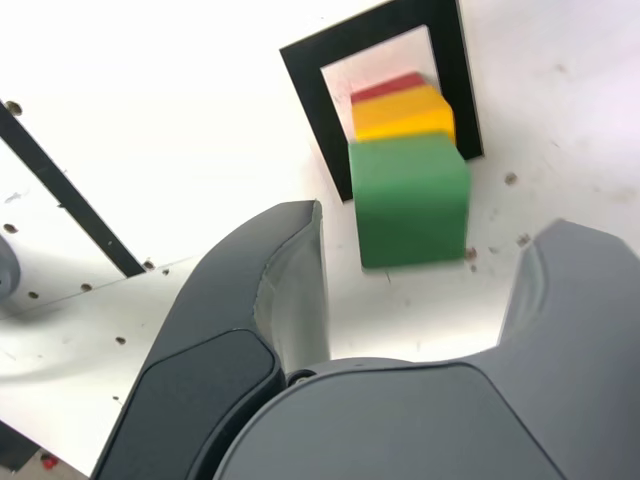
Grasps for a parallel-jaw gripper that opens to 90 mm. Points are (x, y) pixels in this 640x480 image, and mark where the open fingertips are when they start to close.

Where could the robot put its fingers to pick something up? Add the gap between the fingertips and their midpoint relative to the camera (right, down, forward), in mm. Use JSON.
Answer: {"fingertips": [[325, 193], [479, 175]], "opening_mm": 61, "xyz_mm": [34, -22, 157]}

